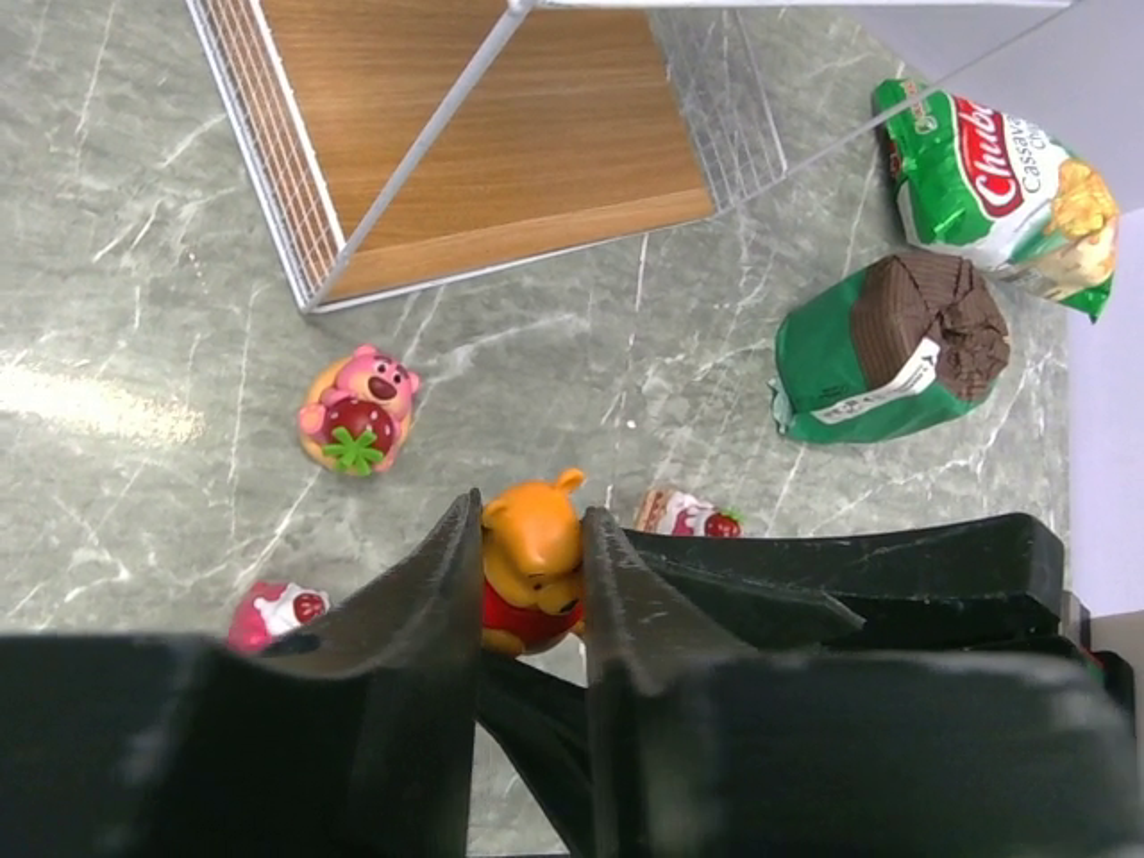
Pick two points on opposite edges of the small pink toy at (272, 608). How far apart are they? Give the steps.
Real size ≈ 3.9 cm
Edges: (228, 634), (309, 588)
Apparent size = sqrt((309 - 228)^2 + (634 - 588)^2) = 93 px
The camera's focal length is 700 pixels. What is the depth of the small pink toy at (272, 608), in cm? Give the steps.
Distance = focal length * real size / apparent size = 700 * 3.9 / 93 = 29.4 cm
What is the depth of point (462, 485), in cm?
38.8
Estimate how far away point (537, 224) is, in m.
0.420
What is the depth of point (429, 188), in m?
0.385
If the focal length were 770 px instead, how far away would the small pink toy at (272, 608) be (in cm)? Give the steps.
Distance = focal length * real size / apparent size = 770 * 3.9 / 93 = 32.3 cm
